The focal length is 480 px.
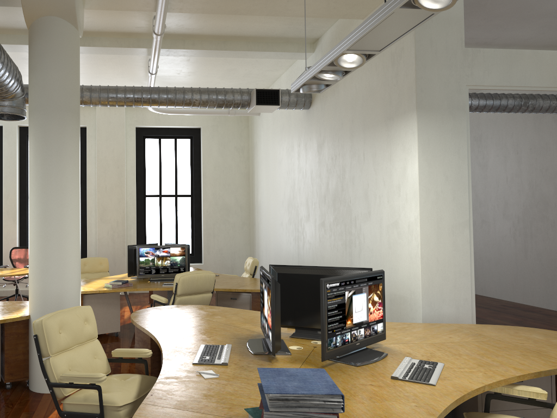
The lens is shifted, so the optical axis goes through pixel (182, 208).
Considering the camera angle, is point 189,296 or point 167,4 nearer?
point 167,4

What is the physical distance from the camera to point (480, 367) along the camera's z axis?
296 centimetres

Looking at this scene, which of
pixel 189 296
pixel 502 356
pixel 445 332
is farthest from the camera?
pixel 189 296

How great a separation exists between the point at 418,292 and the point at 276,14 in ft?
11.6

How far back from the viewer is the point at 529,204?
921 cm

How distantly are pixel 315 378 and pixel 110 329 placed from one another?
17.1 ft

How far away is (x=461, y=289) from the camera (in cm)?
488

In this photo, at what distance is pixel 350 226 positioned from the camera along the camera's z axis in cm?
638

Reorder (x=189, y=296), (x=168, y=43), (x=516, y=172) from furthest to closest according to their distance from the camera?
(x=516, y=172), (x=168, y=43), (x=189, y=296)

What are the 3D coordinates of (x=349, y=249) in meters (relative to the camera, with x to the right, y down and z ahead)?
(2.22, 0.54, 6.40)

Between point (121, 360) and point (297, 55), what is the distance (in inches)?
230

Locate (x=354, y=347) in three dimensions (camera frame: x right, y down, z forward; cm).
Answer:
(114, 91, 319)

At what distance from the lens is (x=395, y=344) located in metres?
3.54

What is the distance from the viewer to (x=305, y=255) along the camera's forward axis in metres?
8.02

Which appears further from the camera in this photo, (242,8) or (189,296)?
(189,296)

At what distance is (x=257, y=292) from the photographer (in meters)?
6.59

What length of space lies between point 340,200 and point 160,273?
289 centimetres

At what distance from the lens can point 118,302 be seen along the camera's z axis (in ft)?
23.0

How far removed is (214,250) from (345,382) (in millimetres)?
8905

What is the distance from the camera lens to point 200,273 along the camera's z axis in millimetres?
6194

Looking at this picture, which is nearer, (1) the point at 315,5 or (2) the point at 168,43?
(1) the point at 315,5

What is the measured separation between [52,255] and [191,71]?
17.5 ft

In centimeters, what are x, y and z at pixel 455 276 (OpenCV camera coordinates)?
(276, 68, 487)
